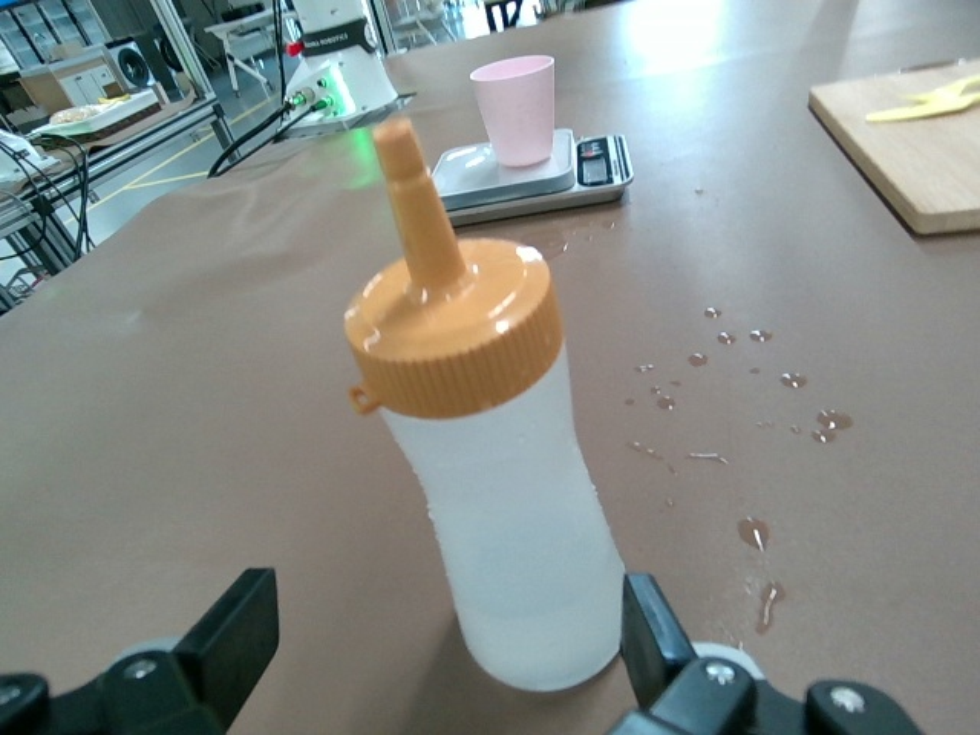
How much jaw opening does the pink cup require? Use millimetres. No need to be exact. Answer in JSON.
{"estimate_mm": 66}

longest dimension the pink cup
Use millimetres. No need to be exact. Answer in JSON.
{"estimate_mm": 101}

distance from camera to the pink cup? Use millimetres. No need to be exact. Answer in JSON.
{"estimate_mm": 516}

